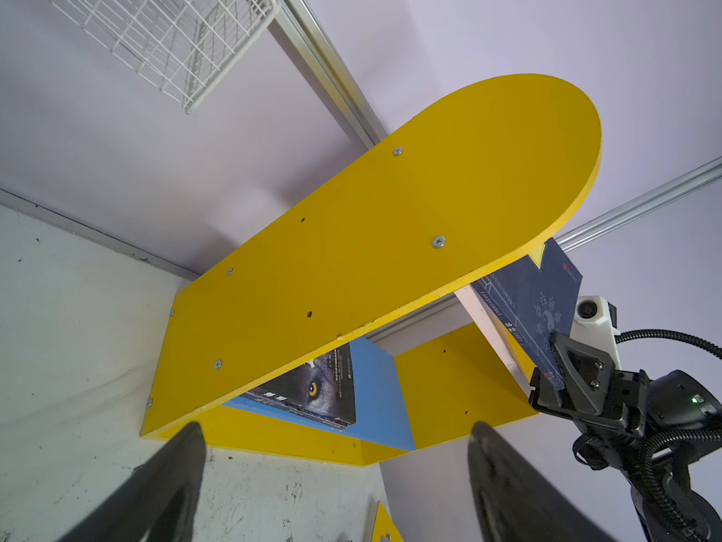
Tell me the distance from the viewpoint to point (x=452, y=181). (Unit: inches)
I'd say 10.6 inches.
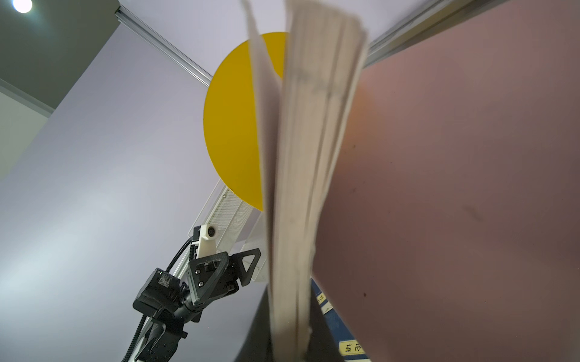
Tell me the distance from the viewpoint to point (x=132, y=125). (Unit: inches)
I'd say 26.0 inches.
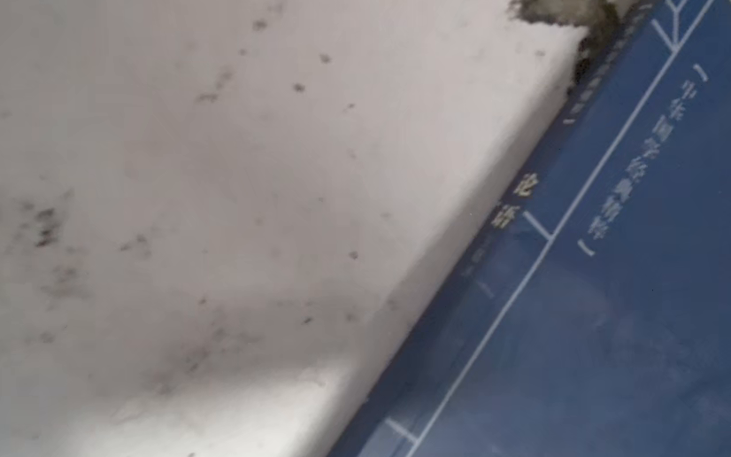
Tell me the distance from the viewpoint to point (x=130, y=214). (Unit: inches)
I'd say 4.2 inches.
